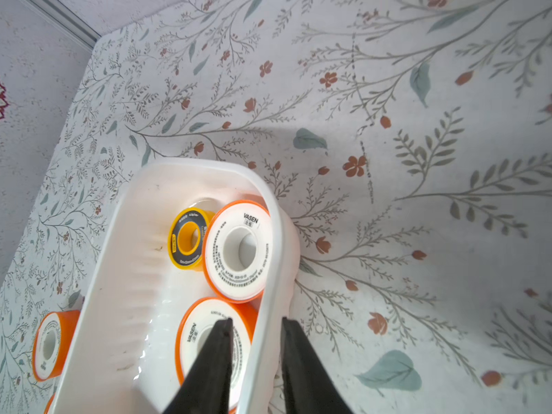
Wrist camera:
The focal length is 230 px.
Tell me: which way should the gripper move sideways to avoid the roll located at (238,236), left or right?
Right

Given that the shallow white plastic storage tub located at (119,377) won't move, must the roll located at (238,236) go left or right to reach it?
Left

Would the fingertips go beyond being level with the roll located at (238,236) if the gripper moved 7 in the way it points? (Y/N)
Y

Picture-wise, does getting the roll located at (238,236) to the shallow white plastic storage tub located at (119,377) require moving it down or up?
Down

